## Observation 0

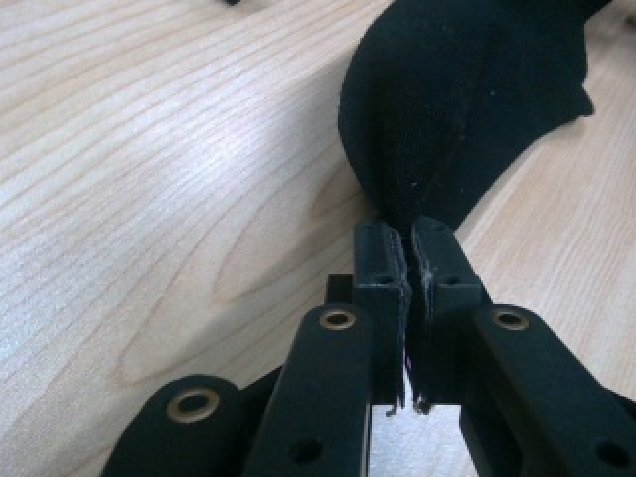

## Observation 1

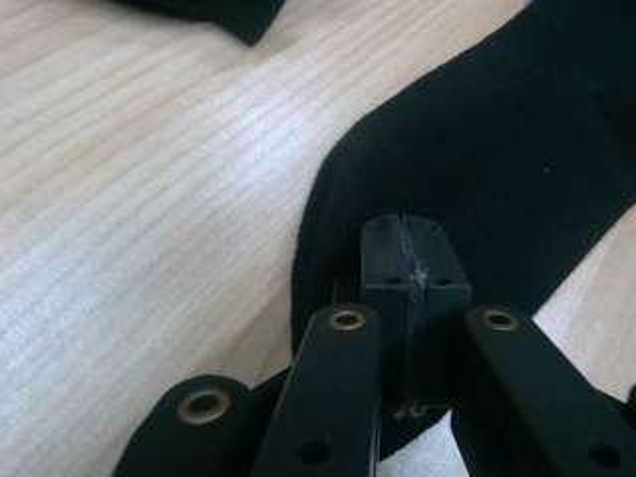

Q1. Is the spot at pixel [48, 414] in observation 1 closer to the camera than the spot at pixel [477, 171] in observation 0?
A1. Yes

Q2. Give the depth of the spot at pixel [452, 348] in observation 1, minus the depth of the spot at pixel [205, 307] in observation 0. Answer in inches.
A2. -1.5

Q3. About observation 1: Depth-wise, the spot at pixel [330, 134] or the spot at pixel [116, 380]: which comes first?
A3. spot at pixel [116, 380]

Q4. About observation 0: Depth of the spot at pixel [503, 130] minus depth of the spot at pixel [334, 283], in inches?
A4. 3.0

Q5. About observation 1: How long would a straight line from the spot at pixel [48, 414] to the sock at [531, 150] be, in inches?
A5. 5.6

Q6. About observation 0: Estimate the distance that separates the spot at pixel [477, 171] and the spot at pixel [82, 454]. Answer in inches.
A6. 5.6

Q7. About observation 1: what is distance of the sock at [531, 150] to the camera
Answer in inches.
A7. 5.2

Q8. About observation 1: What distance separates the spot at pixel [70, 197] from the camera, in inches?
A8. 4.2

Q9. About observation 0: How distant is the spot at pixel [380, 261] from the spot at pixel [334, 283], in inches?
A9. 0.5

